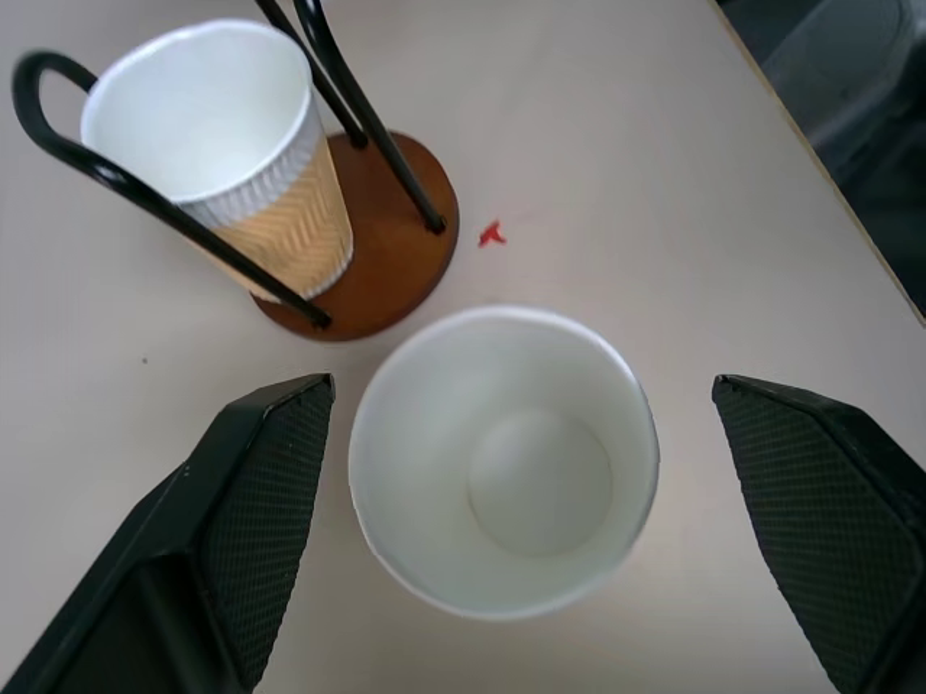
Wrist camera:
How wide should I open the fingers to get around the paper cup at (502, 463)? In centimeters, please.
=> 7.4 cm
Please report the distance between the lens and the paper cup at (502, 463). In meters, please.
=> 0.218 m
